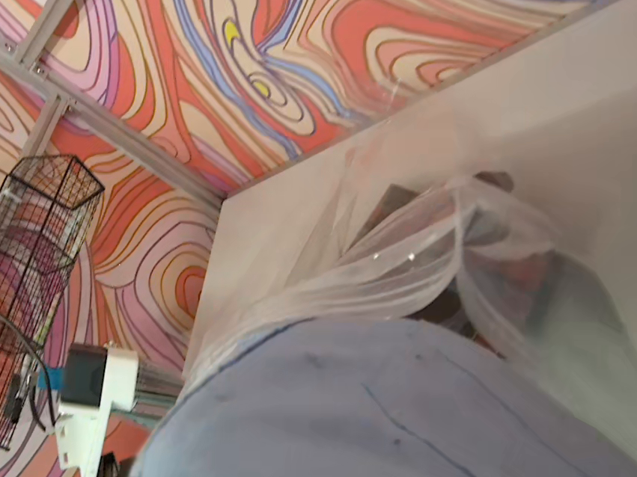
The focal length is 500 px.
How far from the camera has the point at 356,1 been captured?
2.201ft

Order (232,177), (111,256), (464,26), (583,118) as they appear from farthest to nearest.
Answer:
1. (232,177)
2. (111,256)
3. (464,26)
4. (583,118)

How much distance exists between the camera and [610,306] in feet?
1.615

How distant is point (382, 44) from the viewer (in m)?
0.718

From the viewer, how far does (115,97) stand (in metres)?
0.845

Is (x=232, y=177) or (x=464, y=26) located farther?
(x=232, y=177)

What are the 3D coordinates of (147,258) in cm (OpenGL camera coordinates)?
(-31.7, -3.6, -89.2)

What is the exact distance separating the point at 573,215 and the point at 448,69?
0.276 m

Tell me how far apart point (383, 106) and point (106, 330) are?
553 mm

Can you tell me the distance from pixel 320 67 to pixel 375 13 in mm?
108

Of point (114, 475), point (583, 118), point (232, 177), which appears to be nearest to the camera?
point (114, 475)

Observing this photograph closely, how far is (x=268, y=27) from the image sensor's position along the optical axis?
71.0 centimetres

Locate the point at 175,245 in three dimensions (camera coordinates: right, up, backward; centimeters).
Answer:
(-27.8, -1.4, -94.5)

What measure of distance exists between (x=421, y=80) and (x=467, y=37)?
0.077 meters

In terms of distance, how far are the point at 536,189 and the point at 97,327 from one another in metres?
0.635

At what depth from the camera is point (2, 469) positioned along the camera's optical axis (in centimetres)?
63.4

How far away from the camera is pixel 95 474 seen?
285 millimetres

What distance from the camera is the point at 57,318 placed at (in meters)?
0.736

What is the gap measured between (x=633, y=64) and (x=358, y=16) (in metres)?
0.284

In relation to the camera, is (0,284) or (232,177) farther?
(232,177)

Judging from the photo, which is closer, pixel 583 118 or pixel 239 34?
pixel 583 118

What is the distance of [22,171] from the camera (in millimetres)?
716

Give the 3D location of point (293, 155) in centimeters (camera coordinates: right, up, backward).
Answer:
(-5.2, 13.7, -91.0)
